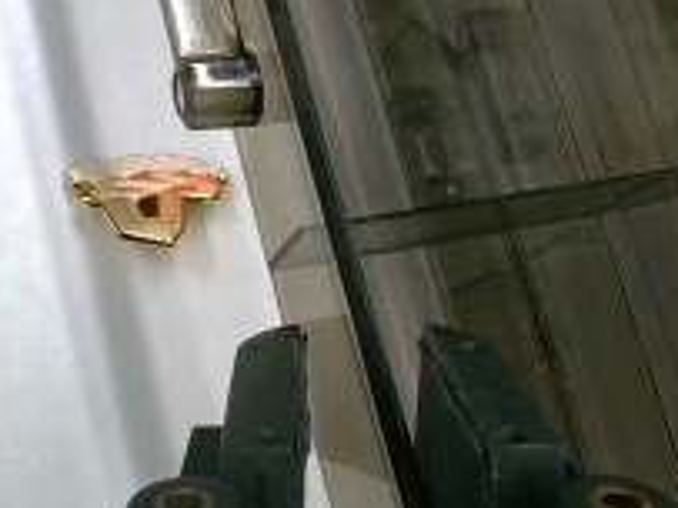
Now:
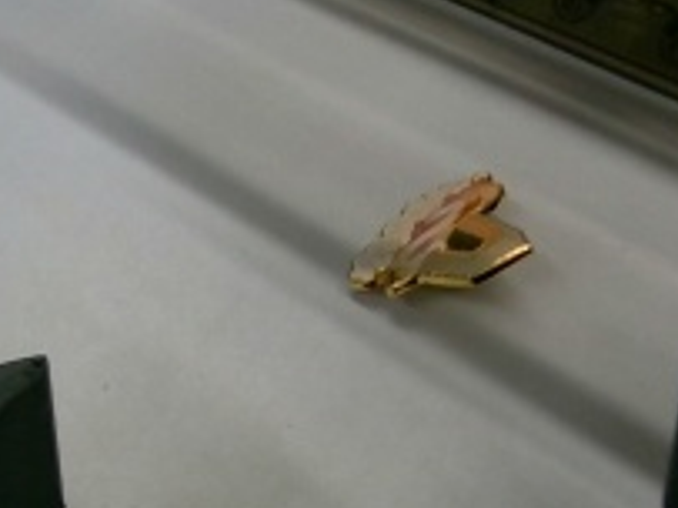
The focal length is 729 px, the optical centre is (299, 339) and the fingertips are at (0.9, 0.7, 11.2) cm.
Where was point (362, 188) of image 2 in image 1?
[148, 119]
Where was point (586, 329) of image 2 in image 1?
[187, 320]
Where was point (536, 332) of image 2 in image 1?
[154, 297]
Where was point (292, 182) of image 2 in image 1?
[106, 75]
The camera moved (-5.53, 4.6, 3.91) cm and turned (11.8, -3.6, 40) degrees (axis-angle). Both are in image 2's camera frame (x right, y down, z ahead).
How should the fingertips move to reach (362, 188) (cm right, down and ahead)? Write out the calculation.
Match in image 1: (148, 119)
Lens distortion: small
With the camera's turn undone = (148, 119) rotated by (-11.8, 3.6, -40) degrees = (143, 392)
Shift in x = 143 - 362 = -219 px
Pixels from centre = 143 - 299 = -156 px
Depth = (focal length × move right - pixels from centre × move ahead) / shift = (729 × (-5.53) - (-156) × 3.91) / (-219) = (-4031.37 - (-609.96)) / (-219) = -3421.41 / (-219) = 15.6 cm
Right of the camera = (x - centre x) × depth / focal length = (362 - 299) × 15.6 / 729 = 1.3 cm
Down from the camera = (y - centre y) × depth / focal length = (188 - 339) × 15.6 / 729 = -3.2 cm
Offset = (right, down, depth) - fingertips = (1.3, -3.2, 15.6) - (0.9, 0.7, 11.2) = (0.4, -3.9, 4.4) cm
Would the fingertips close on that exact spot? no
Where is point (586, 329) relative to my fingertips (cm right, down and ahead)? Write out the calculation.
Match in image 1: (187, 320)
Lens distortion: small
With the camera's turn undone = (187, 320) rotated by (-11.8, 3.6, -40) degrees = (293, 522)
Shift in x = 293 - 586 = -293 px
Pixels from centre = 293 - 299 = -6 px
Depth = (focal length × move right - pixels from centre × move ahead) / shift = (729 × (-5.53) - (-6) × 3.91) / (-293) = (-4031.37 - (-23.46)) / (-293) = -4007.91 / (-293) = 13.7 cm
Right of the camera = (x - centre x) × depth / focal length = (586 - 299) × 13.7 / 729 = 5.4 cm
Down from the camera = (y - centre y) × depth / focal length = (329 - 339) × 13.7 / 729 = -0.2 cm
Offset = (right, down, depth) - fingertips = (5.4, -0.2, 13.7) - (0.9, 0.7, 11.2) = (4.5, -0.9, 2.5) cm
Would the fingertips close on that exact spot? no
